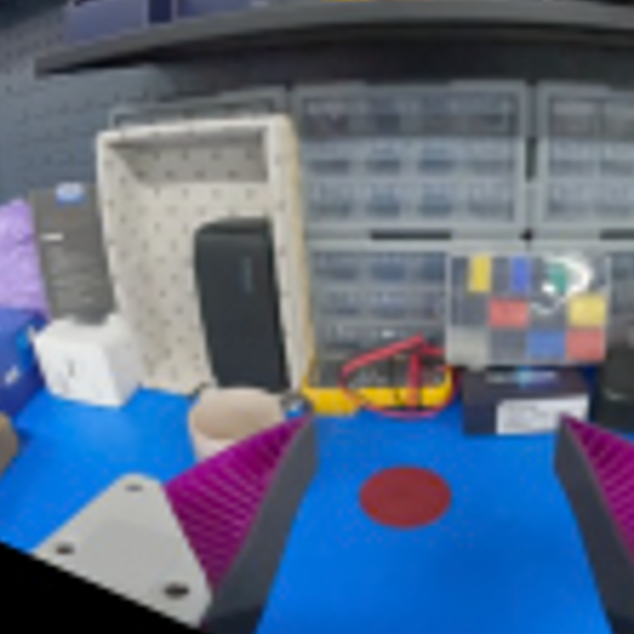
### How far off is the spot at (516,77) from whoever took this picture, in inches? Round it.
24in.

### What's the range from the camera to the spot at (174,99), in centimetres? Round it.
60cm.

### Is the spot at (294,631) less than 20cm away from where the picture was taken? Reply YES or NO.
NO.

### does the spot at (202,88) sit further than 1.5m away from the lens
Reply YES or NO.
NO.

